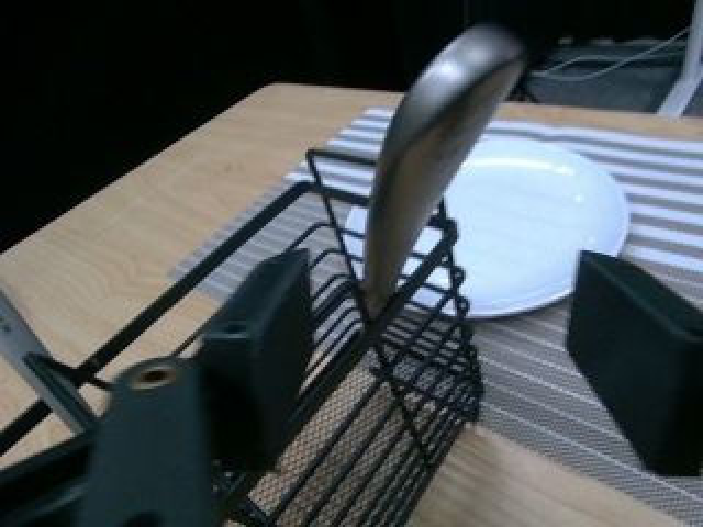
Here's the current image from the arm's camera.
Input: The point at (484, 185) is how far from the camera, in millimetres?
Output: 384 millimeters
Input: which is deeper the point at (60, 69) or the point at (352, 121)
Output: the point at (60, 69)
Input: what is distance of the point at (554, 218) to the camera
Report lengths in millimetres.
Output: 332 millimeters
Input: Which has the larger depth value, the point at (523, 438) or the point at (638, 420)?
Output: the point at (523, 438)
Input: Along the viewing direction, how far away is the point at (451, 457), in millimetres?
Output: 235 millimeters
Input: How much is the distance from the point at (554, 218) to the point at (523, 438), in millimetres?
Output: 168 millimeters
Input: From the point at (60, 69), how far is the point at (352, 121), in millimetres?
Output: 795 millimeters
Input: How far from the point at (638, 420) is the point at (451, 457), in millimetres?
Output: 176 millimeters
